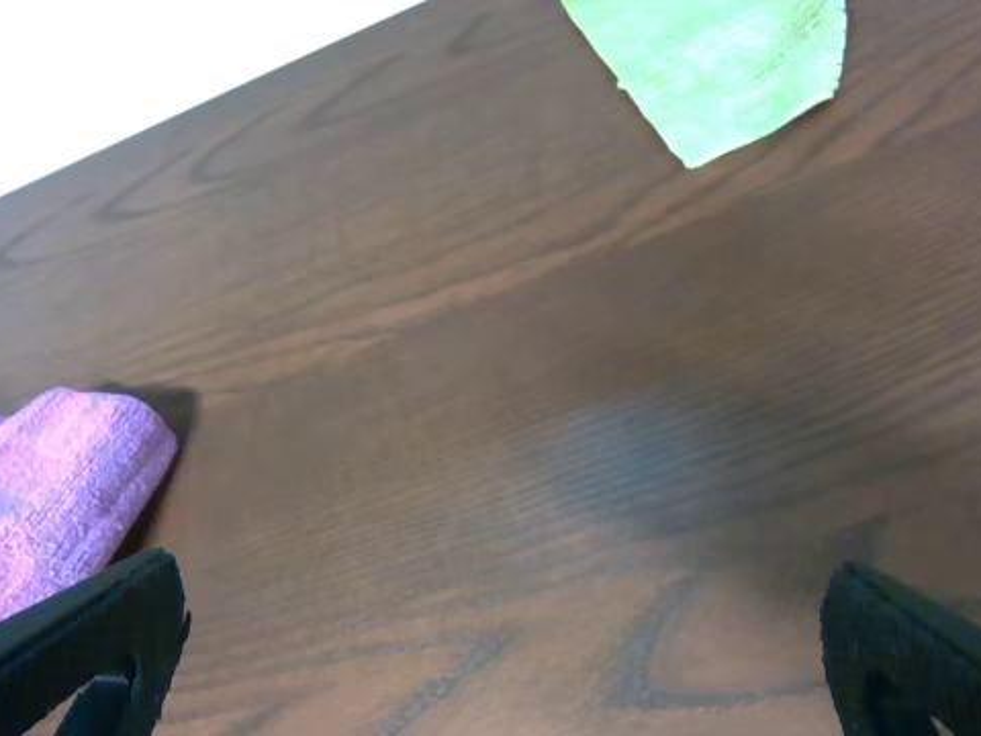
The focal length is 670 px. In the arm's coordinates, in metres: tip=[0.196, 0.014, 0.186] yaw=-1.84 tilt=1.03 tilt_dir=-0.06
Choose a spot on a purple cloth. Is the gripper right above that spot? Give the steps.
Purple cloth: pixel (25, 501)
Spot straight below the gripper: (666, 720)
Error right in the picture: about -0.328 m
Error up in the picture: about 0.107 m
Picture right, in the arm's axes = (cos(yaw), sin(yaw)) = (cos(-1.84), sin(-1.84)) = (-0.266, -0.964)
Picture up, in the arm's axes = (-sin(yaw), cos(yaw)) = (0.964, -0.266)
Move = error right * picture right + error up * picture up = -0.328 * (-0.266, -0.964) + 0.107 * (0.964, -0.266) = (0.190, 0.288) m
Goal = tip + move = (0.196, 0.014) + (0.190, 0.288) = (0.386, 0.302) m
Length of the move = sqrt(0.190^2 + 0.288^2) = 0.345 m
Lined up (within 0.02 m)? 0.345 >= 0.02, so no
